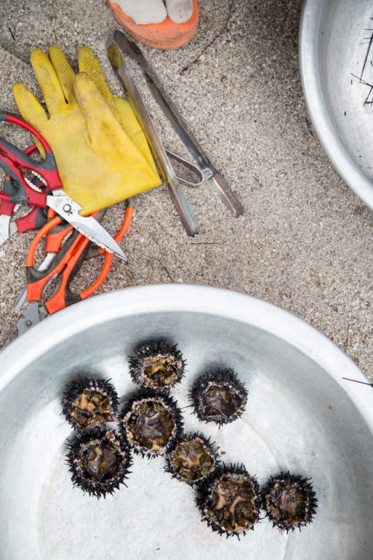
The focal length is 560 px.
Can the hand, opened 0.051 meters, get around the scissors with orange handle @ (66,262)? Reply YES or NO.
NO
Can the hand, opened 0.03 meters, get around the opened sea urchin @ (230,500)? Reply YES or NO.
NO
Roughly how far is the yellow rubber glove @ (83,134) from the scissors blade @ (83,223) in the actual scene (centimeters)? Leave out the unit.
11.3
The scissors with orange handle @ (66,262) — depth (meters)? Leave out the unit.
0.679
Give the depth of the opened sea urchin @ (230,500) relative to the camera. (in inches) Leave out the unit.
26.4
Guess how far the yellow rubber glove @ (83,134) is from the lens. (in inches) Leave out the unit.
27.1
